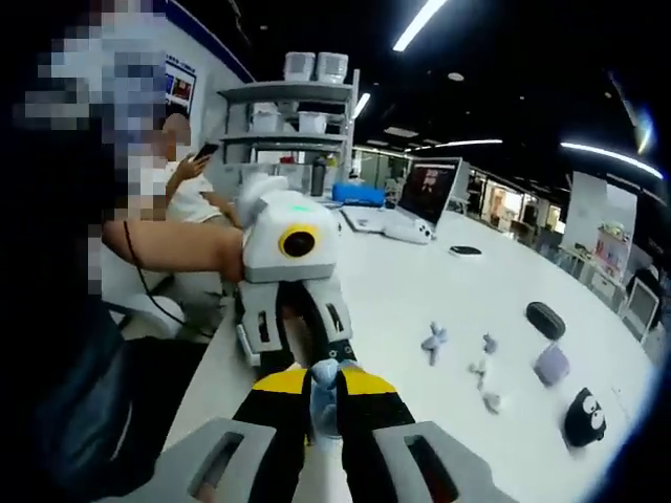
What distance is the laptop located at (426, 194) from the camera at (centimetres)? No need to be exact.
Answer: 66 cm
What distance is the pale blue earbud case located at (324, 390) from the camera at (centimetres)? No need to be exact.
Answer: 11 cm
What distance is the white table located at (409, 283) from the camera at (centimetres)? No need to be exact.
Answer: 33 cm
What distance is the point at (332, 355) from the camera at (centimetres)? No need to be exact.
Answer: 15 cm
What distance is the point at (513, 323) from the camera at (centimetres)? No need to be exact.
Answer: 24 cm
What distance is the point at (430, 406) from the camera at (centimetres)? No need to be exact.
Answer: 14 cm
